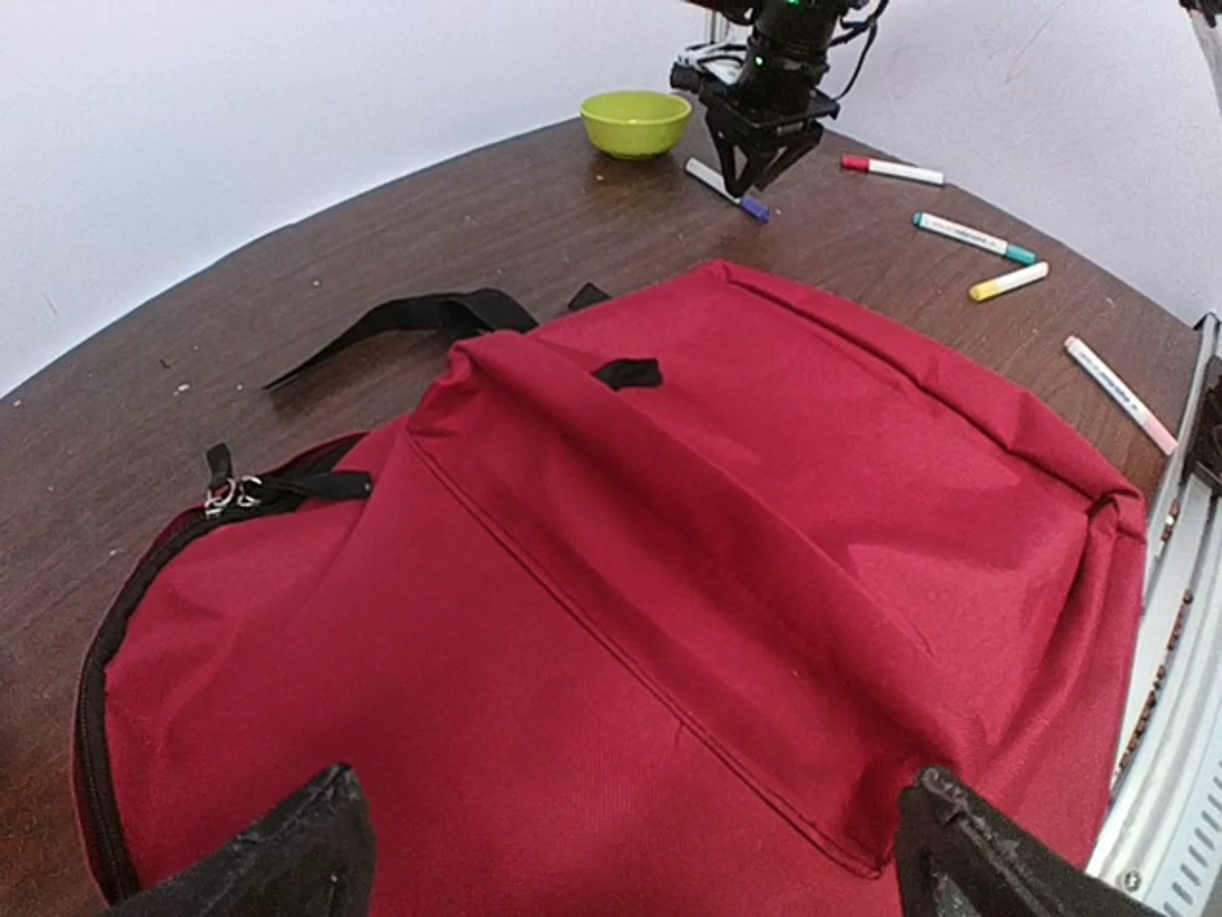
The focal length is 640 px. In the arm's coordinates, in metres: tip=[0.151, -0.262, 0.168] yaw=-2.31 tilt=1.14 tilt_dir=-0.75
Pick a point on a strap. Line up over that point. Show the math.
Strap: pixel (485, 310)
Going straight down, the gripper lands at: (624, 868)
Offset right in the picture ≈ -0.084 m
Offset up in the picture ≈ 0.286 m
Picture right, in the arm's axes = (cos(yaw), sin(yaw)) = (cos(-2.31), sin(-2.31)) = (-0.674, -0.739)
Picture up, in the arm's axes = (-sin(yaw), cos(yaw)) = (0.739, -0.674)
Move = offset right * picture right + offset up * picture up = -0.084 * (-0.674, -0.739) + 0.286 * (0.739, -0.674) = (0.268, -0.131) m
Goal = tip + move = (0.151, -0.262) + (0.268, -0.131) = (0.419, -0.393) m
Distance to move = sqrt(0.268^2 + (-0.131)^2) = 0.298 m
Lined up before moving (within 0.02 m)? 0.298 >= 0.02, so no
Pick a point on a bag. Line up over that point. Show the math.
Bag: pixel (711, 558)
Going straight down, the gripper lands at: (624, 868)
Offset right in the picture ≈ 0.023 m
Offset up in the picture ≈ 0.083 m
Picture right, in the arm's axes = (cos(yaw), sin(yaw)) = (cos(-2.31), sin(-2.31)) = (-0.674, -0.739)
Picture up, in the arm's axes = (-sin(yaw), cos(yaw)) = (0.739, -0.674)
Move = offset right * picture right + offset up * picture up = 0.023 * (-0.674, -0.739) + 0.083 * (0.739, -0.674) = (0.046, -0.073) m
Goal = tip + move = (0.151, -0.262) + (0.046, -0.073) = (0.197, -0.335) m
Distance to move = sqrt(0.046^2 + (-0.073)^2) = 0.086 m
Lined up before moving (within 0.02 m)? 0.086 >= 0.02, so no
